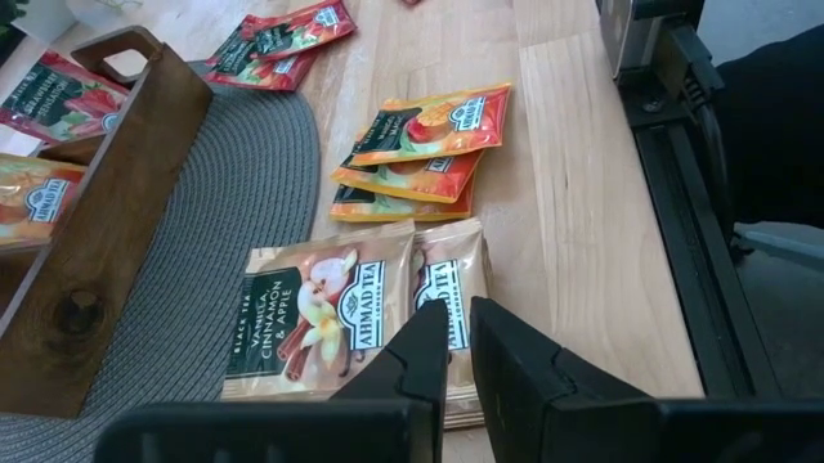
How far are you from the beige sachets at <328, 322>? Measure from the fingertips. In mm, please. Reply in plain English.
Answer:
The beige sachets at <328, 322> is 54 mm away.
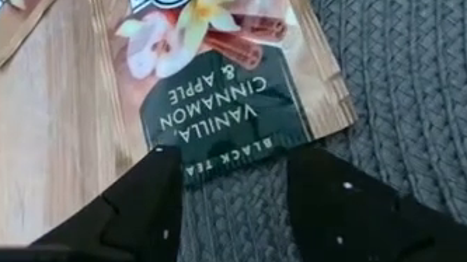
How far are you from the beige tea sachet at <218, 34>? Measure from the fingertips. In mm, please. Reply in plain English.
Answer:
The beige tea sachet at <218, 34> is 35 mm away.
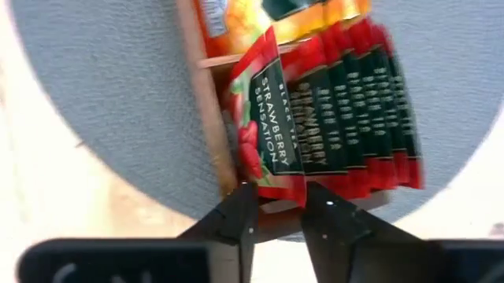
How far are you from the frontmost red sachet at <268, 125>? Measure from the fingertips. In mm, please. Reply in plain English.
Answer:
The frontmost red sachet at <268, 125> is 28 mm away.
